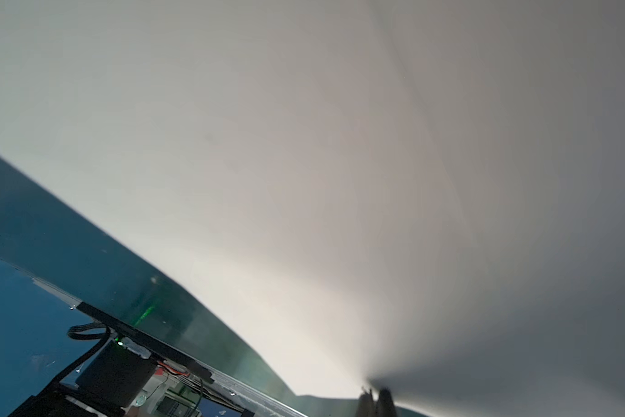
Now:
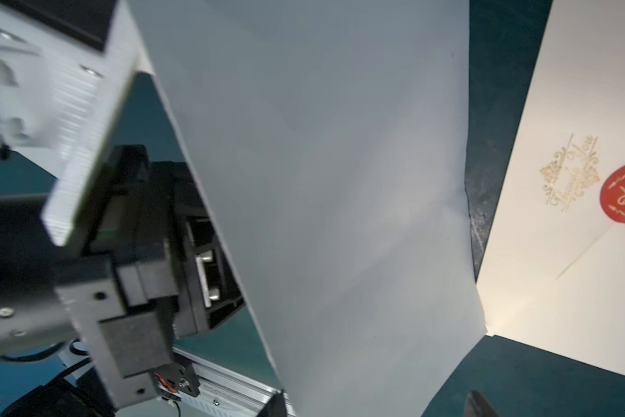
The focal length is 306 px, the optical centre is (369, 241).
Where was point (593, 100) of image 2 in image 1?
out of view
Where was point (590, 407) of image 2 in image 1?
out of view
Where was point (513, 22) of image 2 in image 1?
out of view
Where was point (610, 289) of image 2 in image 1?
out of view
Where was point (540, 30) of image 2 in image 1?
out of view
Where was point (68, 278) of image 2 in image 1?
moved
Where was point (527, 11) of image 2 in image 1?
out of view
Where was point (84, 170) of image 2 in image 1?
out of view
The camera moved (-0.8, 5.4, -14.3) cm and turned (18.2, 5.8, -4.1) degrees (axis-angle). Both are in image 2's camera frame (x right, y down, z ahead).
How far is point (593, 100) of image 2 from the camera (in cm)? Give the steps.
In image 1: out of view, so can't triangulate
Estimated depth ≈ 13.2 cm
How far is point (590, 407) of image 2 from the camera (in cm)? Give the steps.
In image 1: out of view, so can't triangulate
Estimated depth ≈ 21.0 cm
